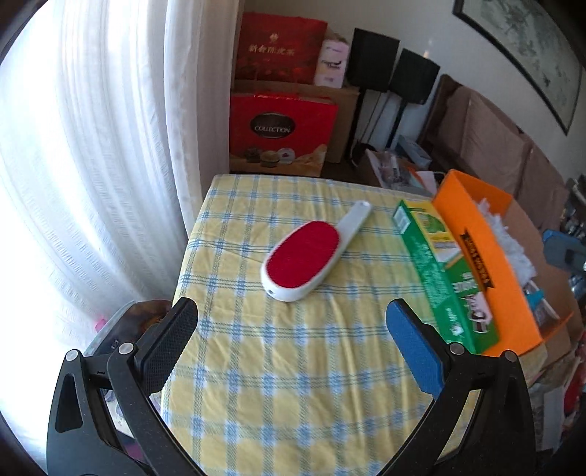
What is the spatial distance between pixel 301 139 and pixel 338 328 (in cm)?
51.0

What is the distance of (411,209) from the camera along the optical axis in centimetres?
27.3

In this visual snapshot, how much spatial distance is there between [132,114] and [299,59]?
473 mm

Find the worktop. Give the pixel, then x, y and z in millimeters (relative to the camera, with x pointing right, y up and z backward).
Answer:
[286, 374], at (-4, -116, -165)

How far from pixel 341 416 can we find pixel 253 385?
0.08 m

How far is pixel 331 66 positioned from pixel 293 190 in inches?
19.52

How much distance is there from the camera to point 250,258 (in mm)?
239

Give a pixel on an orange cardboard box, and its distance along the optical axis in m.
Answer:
(483, 264), 0.207 m

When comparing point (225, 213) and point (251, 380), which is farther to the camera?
point (225, 213)

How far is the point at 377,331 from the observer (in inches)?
7.82

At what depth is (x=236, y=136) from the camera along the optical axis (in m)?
0.54

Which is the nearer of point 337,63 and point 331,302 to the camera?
point 331,302

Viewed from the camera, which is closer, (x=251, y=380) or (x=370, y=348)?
(x=251, y=380)

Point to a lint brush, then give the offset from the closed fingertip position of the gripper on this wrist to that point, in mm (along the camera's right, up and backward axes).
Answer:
[304,258], offset (13, 13, -85)

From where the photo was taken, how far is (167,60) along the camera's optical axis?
0.532ft

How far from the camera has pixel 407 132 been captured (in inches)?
38.84

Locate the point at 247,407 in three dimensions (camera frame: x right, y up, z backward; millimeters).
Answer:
(-35, -138, -141)

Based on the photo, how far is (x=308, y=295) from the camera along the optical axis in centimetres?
21.8

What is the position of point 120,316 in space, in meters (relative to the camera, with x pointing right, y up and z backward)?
(-0.299, -0.141, -0.296)

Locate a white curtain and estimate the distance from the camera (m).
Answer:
(110, 147), 0.197 m

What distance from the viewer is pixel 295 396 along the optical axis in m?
0.15
